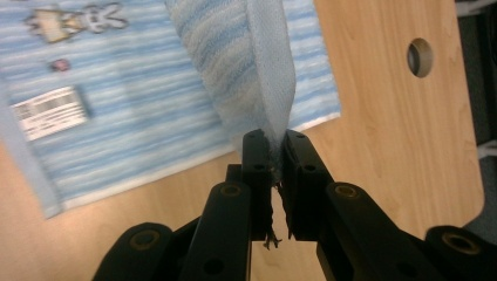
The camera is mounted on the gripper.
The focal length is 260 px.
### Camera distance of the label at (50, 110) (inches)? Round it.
7 inches

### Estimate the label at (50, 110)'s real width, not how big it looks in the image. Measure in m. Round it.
0.03 metres

